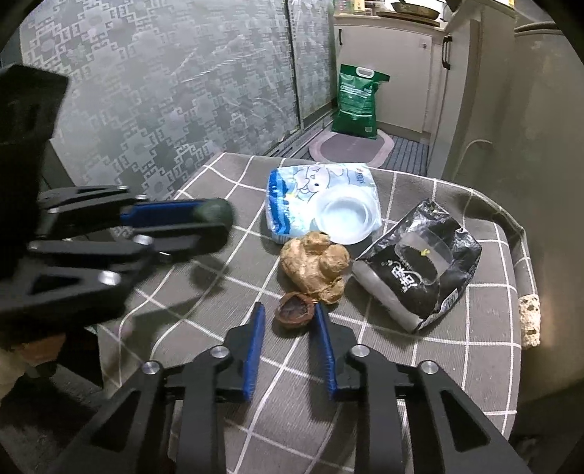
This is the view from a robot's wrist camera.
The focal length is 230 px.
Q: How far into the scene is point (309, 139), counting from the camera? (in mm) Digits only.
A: 1104
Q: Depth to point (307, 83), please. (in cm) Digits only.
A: 98.0
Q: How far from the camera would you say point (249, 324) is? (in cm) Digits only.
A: 10.1
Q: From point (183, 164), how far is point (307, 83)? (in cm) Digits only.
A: 80.8
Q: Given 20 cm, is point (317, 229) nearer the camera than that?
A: Yes
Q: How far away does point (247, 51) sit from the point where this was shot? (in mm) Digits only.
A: 554
